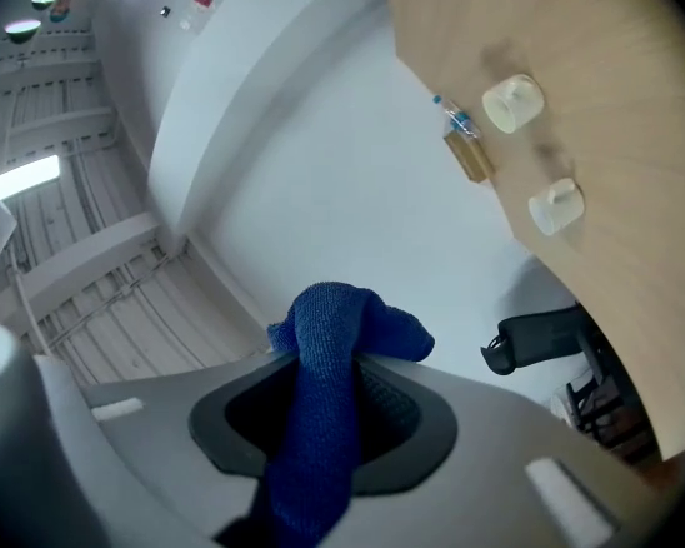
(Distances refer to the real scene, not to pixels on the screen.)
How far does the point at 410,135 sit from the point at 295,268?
0.989 metres

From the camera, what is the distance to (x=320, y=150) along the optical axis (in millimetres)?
803

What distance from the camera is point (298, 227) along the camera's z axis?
1.060 m

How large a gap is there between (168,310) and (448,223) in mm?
2106

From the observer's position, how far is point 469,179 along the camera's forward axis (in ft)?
2.268

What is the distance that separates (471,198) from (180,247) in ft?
6.522

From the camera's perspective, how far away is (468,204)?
29.60 inches

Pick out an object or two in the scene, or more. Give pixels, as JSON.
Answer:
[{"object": "cloth", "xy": [329, 402]}]

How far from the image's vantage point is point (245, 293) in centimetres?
150.1

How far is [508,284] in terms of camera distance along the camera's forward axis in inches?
33.65

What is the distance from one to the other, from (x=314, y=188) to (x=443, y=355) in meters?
1.404

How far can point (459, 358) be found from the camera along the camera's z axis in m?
1.217

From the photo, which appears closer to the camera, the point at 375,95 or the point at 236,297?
the point at 375,95

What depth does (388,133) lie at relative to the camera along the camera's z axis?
690 millimetres

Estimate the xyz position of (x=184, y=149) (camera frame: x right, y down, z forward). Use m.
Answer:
(-0.843, -0.659, 0.695)

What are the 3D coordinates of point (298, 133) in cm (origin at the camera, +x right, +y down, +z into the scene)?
(-21.3, -69.1, 77.2)

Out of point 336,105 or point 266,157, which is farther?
point 266,157

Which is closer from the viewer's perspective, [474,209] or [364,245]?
[474,209]
